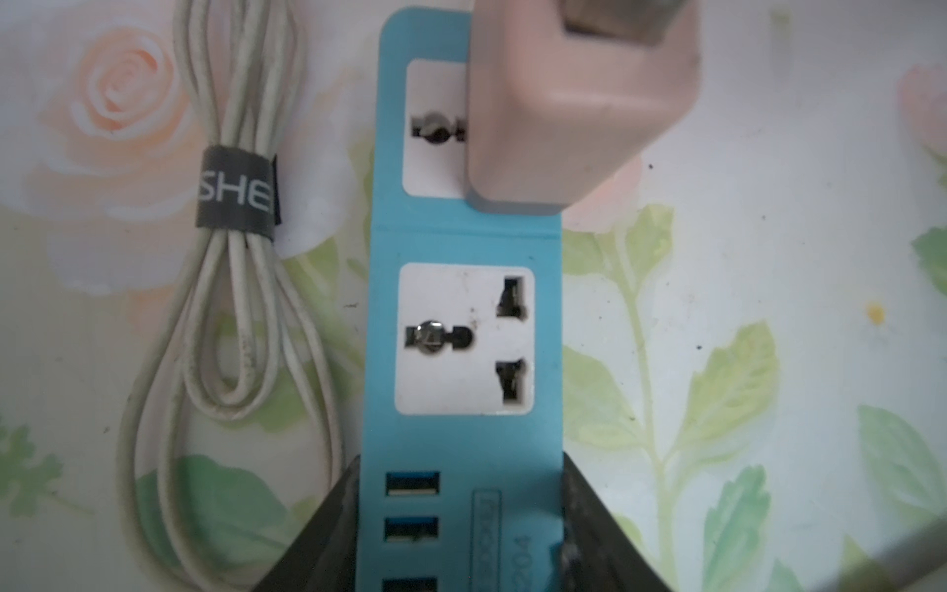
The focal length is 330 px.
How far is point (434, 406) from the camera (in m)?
0.078
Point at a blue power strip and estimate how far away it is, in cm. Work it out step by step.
Pixel: (461, 477)
Endpoints: (369, 299), (561, 306)
Apparent size = √((561 - 369)² + (306 - 299)²) = 192 px
Actual size ≈ 4.7 cm
Depth = focal length · actual size / apparent size = 330 · 4.7 / 192 = 8.1 cm
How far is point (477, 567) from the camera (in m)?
0.077
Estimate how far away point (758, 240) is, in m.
0.127
